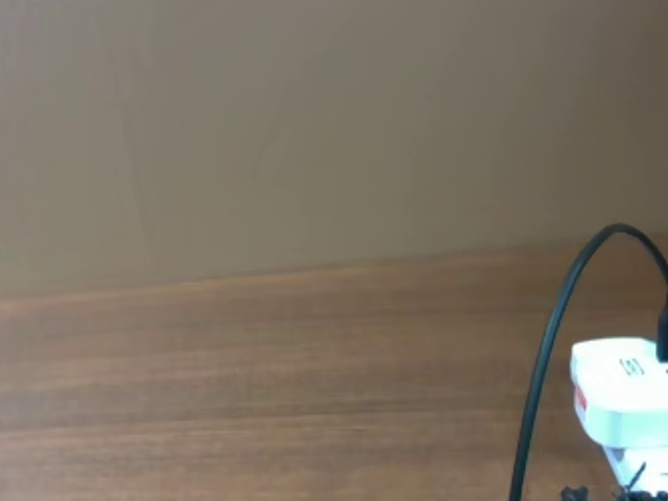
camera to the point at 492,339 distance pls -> The point at 492,339 lies at roughly 48.2 cm from the camera.
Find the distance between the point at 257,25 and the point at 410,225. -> The actual distance between the point at 257,25 and the point at 410,225 is close to 22.6 cm.
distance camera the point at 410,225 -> The range from the camera to the point at 410,225 is 62.3 cm.
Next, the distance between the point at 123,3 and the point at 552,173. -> The estimated distance from the point at 552,173 to the point at 123,3 is 40.3 cm.
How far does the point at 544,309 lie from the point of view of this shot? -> From the lens, the point at 544,309 is about 51.3 cm away.
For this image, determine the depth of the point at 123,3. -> From the viewpoint of this photo, the point at 123,3 is 55.0 cm away.
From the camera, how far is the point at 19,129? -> The distance between the lens and the point at 19,129 is 59.6 cm.
